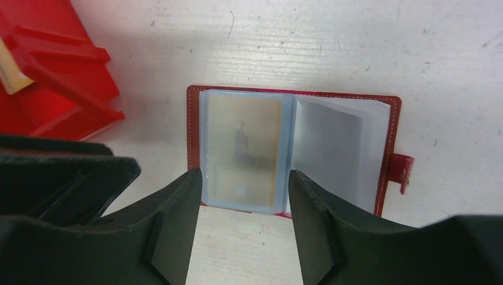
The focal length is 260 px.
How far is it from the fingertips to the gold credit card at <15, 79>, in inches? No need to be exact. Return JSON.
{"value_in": 9}
